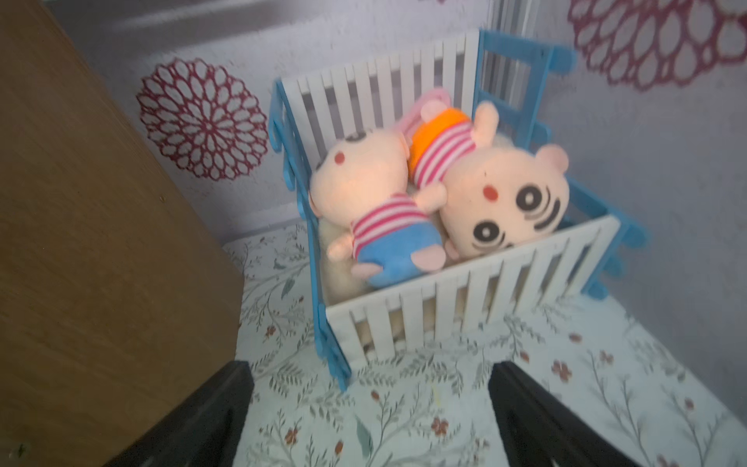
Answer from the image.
<question>Tell me the along-axis distance from the gripper's tips to the blue-and-white slatted crate at pixel (465,295). [inches] Answer in JSON.</question>
<answer>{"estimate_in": 5.5}</answer>
<question>left or right of the jaws: the blue-and-white slatted crate at pixel (465,295)
Answer in JSON.</question>
<answer>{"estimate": "right"}</answer>
